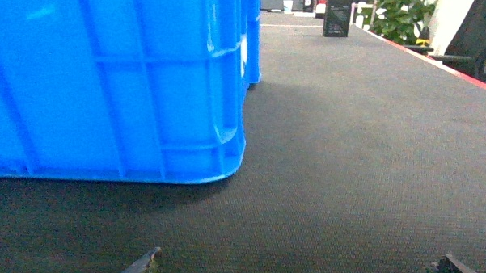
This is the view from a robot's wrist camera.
To center the box at pixel <122, 81> on the gripper's axis, what sideways and vertical motion is required?
A) 0.094 metres to the right / 0.028 metres down
B) 0.094 metres to the right / 0.028 metres up
C) 0.094 metres to the left / 0.028 metres up
D) 0.094 metres to the left / 0.028 metres down
=> C
If the hand keeps moving straight where it points, how far until the fingertips are level with the box at pixel <122, 81>?
A) 0.429 metres
B) 0.827 metres
C) 0.116 metres
D) 0.223 metres
=> C
